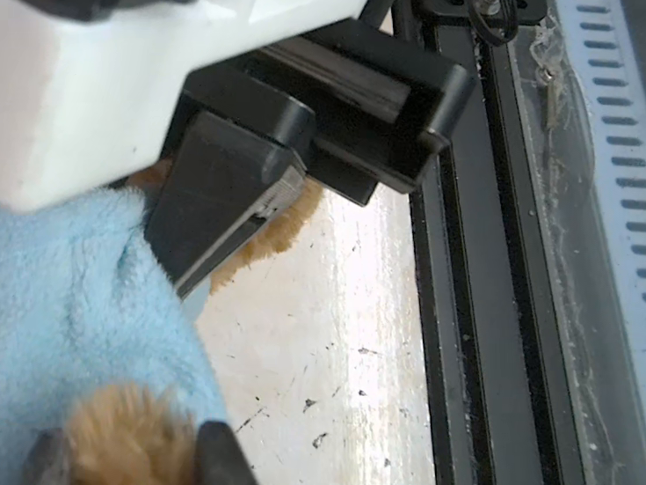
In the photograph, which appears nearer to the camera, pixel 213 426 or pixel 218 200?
pixel 213 426

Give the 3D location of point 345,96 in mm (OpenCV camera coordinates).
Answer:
(4, -28, 124)

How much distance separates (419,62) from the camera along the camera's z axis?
0.386 ft

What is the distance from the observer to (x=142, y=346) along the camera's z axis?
0.117 metres

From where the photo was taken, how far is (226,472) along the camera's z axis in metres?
0.084

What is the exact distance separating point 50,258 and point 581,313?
29.3cm

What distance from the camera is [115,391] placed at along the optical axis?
0.319ft

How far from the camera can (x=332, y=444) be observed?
30.7cm

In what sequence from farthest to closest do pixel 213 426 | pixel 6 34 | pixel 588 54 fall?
pixel 588 54 > pixel 213 426 > pixel 6 34

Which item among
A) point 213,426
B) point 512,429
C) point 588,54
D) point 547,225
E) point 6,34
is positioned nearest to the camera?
point 6,34

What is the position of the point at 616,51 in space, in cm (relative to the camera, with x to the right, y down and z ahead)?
(15.8, -10.5, 39.2)

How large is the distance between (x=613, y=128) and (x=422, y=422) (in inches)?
7.27

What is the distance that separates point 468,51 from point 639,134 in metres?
0.094

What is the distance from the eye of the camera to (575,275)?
0.354m

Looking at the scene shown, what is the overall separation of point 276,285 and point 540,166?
0.154 m

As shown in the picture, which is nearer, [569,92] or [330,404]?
[330,404]

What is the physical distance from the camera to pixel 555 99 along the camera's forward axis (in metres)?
0.368

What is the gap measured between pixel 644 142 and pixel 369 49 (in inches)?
12.05

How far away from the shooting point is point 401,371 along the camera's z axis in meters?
0.323

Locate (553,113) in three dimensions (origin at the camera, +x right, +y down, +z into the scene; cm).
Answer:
(11.6, -6.8, 36.7)

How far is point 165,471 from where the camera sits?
0.090m

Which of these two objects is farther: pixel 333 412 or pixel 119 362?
pixel 333 412

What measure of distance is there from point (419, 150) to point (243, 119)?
1.49 inches
